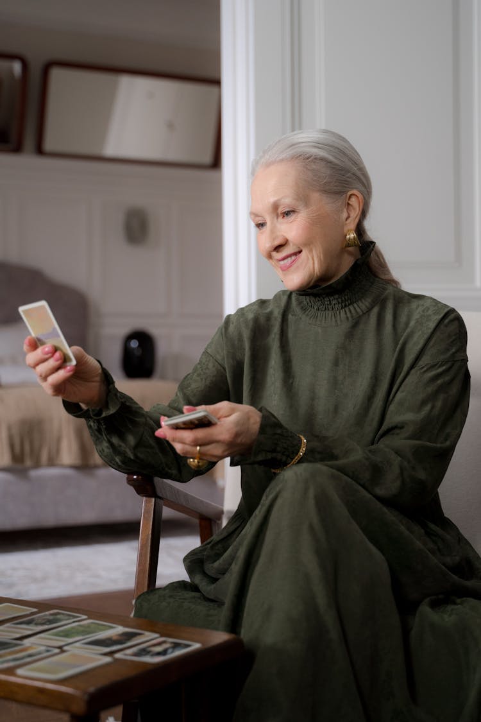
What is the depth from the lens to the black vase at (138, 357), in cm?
665.6
